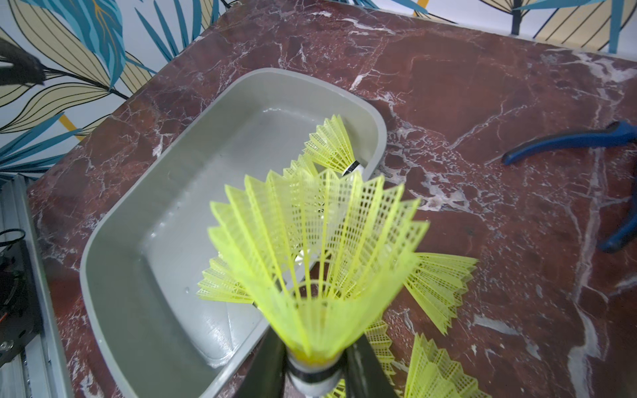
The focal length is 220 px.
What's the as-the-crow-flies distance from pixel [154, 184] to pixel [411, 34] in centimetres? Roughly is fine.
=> 46
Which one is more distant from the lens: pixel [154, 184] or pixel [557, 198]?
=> pixel [154, 184]
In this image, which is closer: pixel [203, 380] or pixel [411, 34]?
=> pixel [203, 380]
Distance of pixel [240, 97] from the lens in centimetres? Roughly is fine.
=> 35
